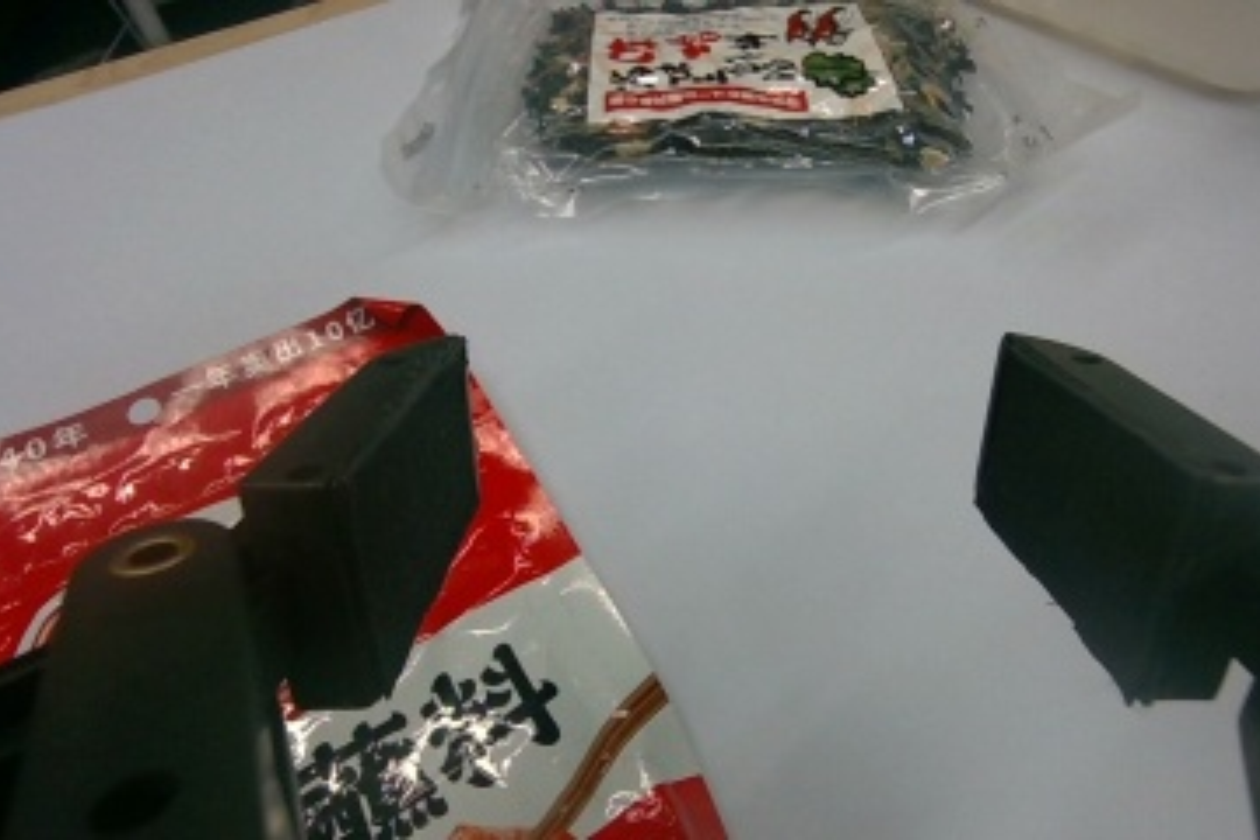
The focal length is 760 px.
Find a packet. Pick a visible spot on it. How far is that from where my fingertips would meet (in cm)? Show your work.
Where the fingertips would meet: pixel (715, 387), depth ≈ 10.8 cm
Packet: pixel (596, 99), depth ≈ 29.5 cm
Forward = object depth - fingertip depth = 29.5 - 10.8 = 18.7 cm
Right of the fingertips ≈ -3.8 cm
Down from the fingertips ≈ -12.0 cm
Straight-line distance = sqrt(forward^2 + right^2 + down^2) = sqrt(18.7^2 + (-3.8)^2 + (-12.0)^2) = 22.5 cm
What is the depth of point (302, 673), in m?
0.078
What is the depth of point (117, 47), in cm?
162.0
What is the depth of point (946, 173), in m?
0.275
